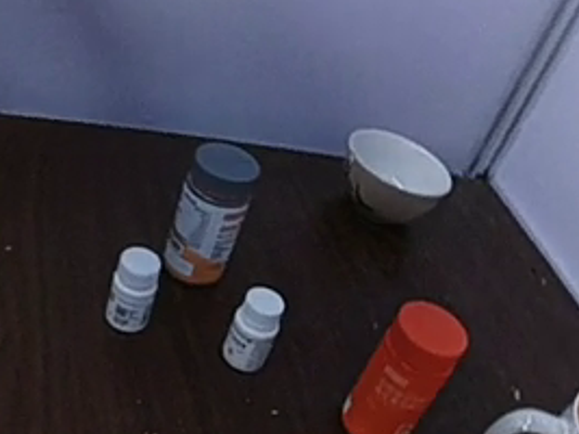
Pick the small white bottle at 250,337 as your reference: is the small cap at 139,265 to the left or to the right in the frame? Left.
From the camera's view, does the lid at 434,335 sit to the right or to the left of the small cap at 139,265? Right.
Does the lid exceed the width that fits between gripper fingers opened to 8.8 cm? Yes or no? No.
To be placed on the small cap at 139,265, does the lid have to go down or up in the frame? Up.
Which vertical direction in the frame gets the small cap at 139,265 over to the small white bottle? Down.
